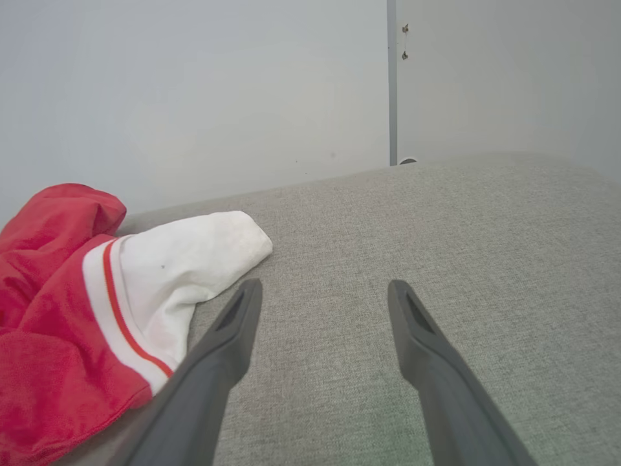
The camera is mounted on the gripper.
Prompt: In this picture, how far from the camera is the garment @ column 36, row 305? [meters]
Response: 0.151 m

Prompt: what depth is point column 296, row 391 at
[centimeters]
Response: 15.0 cm

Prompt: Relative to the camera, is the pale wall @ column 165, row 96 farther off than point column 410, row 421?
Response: yep

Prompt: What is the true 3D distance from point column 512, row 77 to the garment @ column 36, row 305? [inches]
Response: 25.8 in

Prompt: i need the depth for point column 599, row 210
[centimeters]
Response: 22.5 cm

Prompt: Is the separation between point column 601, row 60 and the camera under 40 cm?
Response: nope

